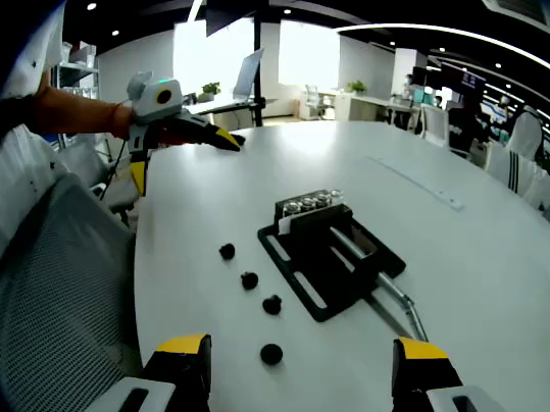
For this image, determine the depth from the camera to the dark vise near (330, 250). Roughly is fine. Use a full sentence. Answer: From the lens, the dark vise near (330, 250) is about 10 inches away.
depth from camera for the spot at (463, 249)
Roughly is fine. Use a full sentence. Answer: The estimated depth of the spot at (463, 249) from the camera is 10 inches.
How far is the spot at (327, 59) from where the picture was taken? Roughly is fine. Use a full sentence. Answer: From the viewpoint of this photo, the spot at (327, 59) is 167 inches away.
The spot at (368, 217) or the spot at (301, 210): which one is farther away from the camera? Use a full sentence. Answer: In terms of distance to the camera, between the spot at (368, 217) and the spot at (301, 210) the larger belongs to the spot at (368, 217).
